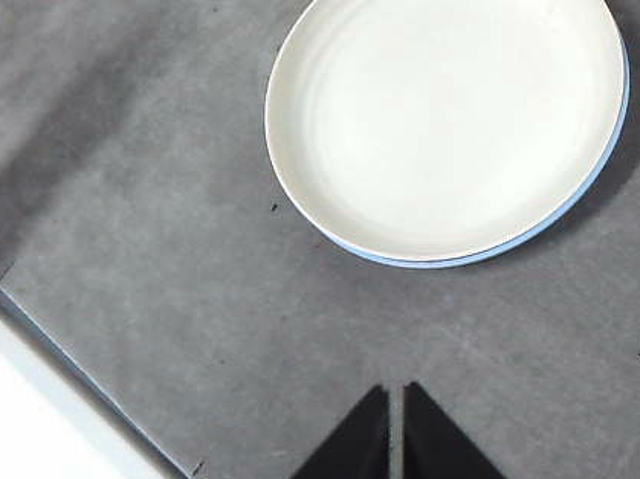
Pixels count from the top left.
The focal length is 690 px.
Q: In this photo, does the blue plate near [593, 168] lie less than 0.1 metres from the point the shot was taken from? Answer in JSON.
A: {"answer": false}
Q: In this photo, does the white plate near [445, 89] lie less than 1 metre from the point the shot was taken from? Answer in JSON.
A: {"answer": true}
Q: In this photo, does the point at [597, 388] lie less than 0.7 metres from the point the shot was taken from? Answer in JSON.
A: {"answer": true}
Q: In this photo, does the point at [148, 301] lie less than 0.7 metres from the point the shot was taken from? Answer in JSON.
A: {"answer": true}
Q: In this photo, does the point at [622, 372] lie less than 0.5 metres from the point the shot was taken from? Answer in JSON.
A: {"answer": true}
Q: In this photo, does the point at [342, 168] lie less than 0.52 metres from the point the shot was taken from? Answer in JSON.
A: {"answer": true}
